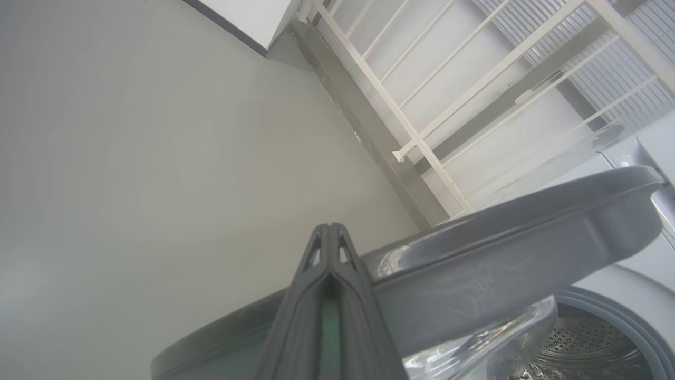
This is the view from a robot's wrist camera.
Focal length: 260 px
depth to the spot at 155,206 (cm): 64.6
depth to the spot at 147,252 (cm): 58.1
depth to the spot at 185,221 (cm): 67.7
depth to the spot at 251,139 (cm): 100.9
